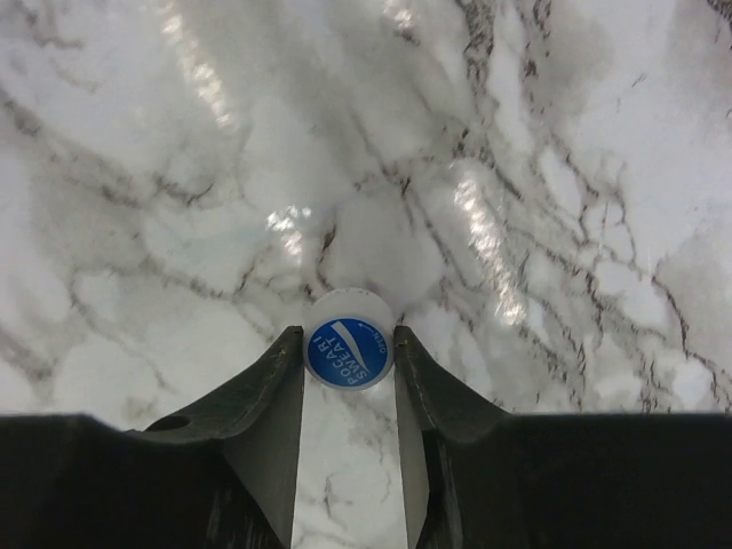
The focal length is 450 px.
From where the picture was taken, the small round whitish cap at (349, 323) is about thirteen centimetres away.
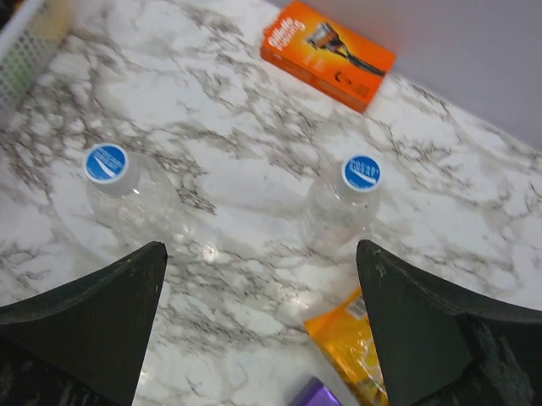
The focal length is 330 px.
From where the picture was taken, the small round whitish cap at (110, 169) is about twenty-one centimetres away.
